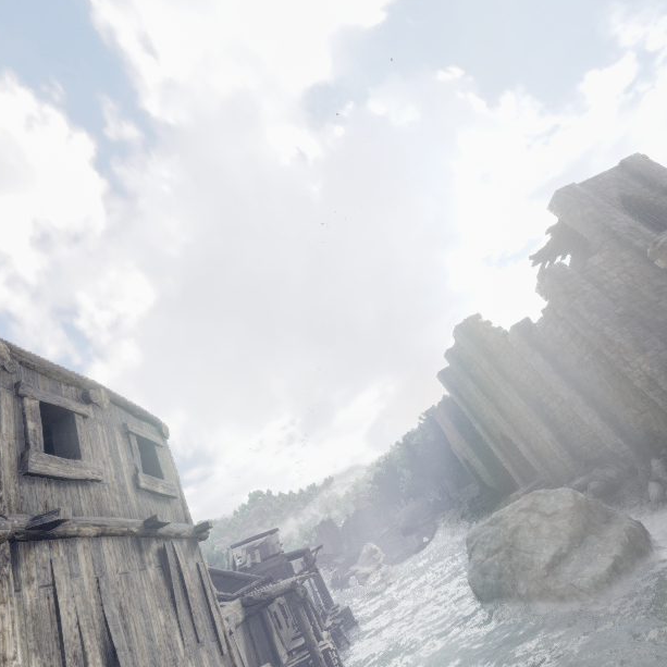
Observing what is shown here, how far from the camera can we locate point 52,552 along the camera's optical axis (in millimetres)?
4129

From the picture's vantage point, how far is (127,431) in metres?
7.07

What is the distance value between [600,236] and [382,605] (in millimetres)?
31632

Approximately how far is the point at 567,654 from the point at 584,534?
151 inches

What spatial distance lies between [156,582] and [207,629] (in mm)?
1619

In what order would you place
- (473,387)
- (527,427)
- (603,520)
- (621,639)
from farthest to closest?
(473,387)
(527,427)
(603,520)
(621,639)

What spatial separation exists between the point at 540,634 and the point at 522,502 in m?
4.64

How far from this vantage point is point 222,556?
64.1m

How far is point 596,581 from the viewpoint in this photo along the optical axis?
11.0 meters

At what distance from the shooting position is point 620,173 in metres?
20.1

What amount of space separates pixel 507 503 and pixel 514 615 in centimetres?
2028

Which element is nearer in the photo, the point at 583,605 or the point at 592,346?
the point at 583,605

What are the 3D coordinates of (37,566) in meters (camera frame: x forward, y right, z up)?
(3.87, -3.28, -2.59)

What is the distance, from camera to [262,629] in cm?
1586

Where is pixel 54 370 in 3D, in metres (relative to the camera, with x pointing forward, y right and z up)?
(5.98, -4.74, -0.64)

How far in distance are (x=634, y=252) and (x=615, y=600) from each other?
49.4ft

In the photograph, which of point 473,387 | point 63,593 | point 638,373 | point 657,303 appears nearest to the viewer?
point 63,593

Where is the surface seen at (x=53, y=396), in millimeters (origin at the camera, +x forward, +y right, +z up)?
(5600, -4460, -1019)

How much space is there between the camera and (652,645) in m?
8.73

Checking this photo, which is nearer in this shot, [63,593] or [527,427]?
[63,593]

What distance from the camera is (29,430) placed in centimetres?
481

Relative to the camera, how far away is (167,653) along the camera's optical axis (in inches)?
197

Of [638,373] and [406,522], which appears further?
[406,522]
